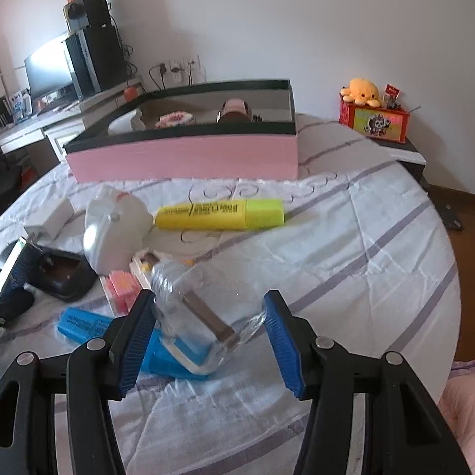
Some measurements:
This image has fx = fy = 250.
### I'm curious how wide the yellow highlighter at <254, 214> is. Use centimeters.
2.3 cm

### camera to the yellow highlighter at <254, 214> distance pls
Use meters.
0.181 m

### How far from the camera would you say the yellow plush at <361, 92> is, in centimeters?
81.8 cm

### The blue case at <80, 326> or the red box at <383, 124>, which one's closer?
the blue case

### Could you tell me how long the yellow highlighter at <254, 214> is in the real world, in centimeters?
10.2 cm

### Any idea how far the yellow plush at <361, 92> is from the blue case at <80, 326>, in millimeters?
1215 mm

